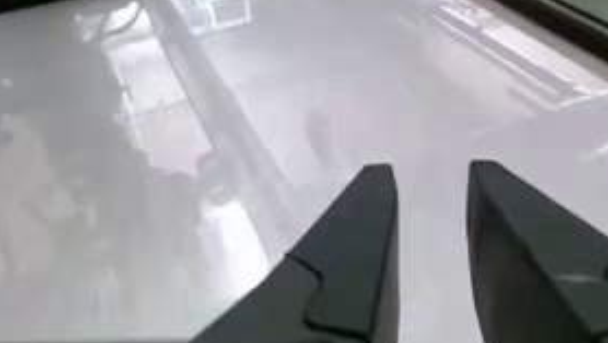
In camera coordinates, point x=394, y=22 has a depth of 532 mm.
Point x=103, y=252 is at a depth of 360 mm.
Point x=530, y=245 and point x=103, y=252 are 307 mm apart.
